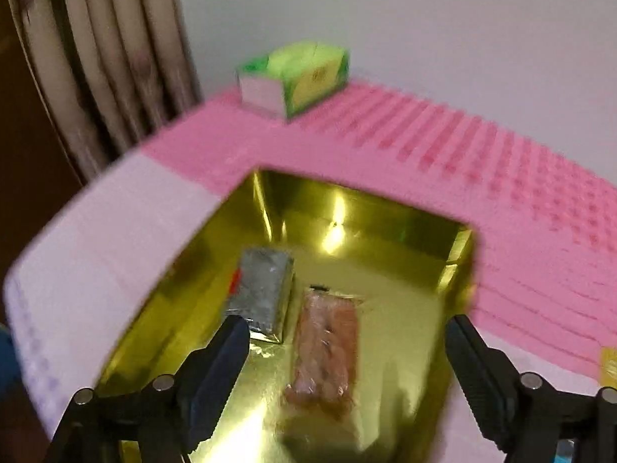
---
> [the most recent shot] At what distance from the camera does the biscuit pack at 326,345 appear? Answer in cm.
17.0 cm
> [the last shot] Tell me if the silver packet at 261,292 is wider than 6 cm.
no
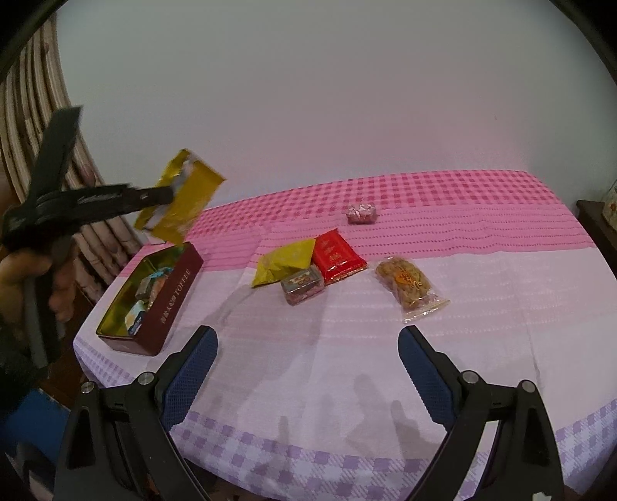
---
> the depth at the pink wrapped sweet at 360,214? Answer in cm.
37.7 cm
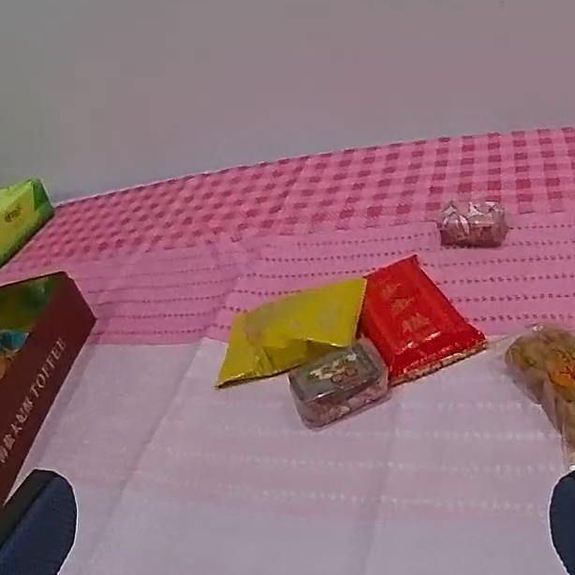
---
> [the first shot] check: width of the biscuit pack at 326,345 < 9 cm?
yes
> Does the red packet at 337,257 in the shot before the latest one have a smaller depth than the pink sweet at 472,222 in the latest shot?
yes
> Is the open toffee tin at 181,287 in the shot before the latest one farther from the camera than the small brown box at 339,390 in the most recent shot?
yes
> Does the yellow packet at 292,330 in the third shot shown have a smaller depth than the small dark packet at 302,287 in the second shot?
no
